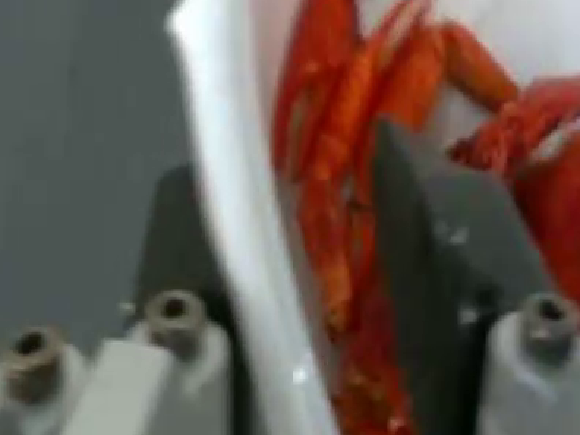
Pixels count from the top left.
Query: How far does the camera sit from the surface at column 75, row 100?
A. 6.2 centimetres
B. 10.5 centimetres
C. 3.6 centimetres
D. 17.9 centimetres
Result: D. 17.9 centimetres
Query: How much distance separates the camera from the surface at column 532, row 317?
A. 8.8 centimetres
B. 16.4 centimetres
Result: A. 8.8 centimetres
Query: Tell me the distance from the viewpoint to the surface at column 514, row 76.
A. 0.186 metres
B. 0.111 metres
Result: A. 0.186 metres
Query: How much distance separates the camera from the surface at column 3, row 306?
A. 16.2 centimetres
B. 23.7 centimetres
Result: A. 16.2 centimetres
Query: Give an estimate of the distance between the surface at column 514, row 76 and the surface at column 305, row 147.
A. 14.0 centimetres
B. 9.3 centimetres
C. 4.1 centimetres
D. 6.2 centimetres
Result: D. 6.2 centimetres
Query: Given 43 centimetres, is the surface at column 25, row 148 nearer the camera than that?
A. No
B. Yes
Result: B. Yes
